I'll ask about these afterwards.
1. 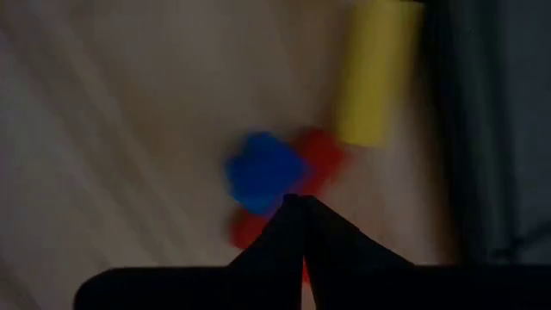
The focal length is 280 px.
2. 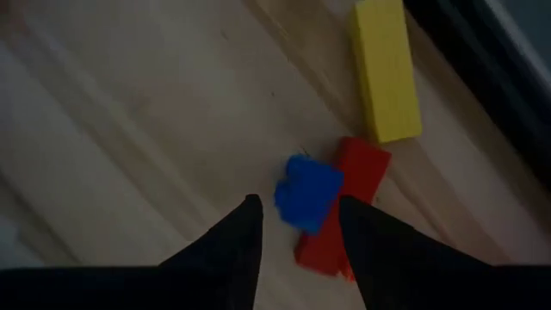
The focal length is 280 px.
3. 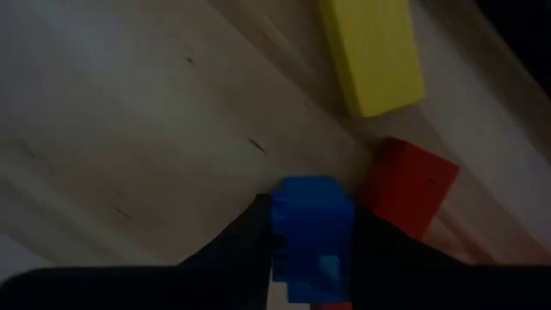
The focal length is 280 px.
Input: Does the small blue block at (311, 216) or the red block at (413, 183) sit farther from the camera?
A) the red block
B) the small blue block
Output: A
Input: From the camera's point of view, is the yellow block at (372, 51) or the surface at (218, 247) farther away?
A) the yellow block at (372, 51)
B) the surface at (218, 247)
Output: A
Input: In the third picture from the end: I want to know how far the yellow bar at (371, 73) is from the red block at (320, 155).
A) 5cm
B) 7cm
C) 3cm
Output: A
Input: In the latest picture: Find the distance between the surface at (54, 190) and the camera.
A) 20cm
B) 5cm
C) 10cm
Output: C
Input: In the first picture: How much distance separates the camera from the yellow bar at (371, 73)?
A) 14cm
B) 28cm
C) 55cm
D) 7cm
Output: A
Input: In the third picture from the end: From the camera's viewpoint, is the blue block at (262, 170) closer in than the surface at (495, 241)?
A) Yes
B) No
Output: A
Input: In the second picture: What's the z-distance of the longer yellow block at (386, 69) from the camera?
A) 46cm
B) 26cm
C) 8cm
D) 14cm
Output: D
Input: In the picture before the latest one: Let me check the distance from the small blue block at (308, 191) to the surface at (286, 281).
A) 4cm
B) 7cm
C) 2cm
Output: B
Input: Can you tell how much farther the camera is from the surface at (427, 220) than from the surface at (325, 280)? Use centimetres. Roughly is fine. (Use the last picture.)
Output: 2cm
